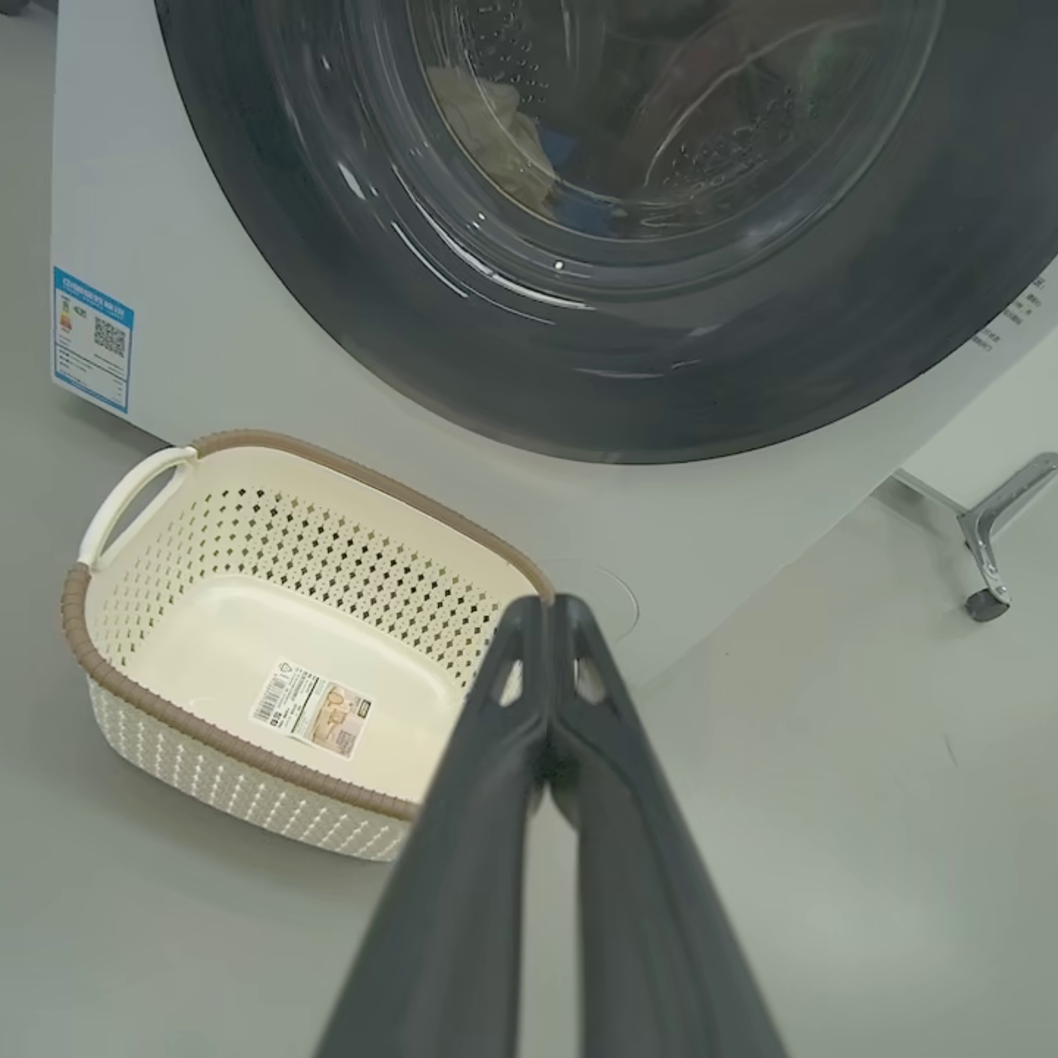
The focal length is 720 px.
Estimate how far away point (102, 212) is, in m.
0.491
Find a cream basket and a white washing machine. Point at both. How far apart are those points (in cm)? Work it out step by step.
Cream basket: pixel (115, 707), depth ≈ 38.2 cm
White washing machine: pixel (105, 178), depth ≈ 47.5 cm
Difference in the image plane ≈ 33.6 cm
Depth difference = 47.5 - 38.2 = 9.3 cm
Total distance = sqrt(difference in the image plane^2 + depth difference^2) = sqrt(33.6^2 + 9.3^2) = 34.9 cm
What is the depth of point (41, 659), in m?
0.490
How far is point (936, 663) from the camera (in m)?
1.019
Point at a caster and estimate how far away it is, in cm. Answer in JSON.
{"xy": [980, 597], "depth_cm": 116.6}
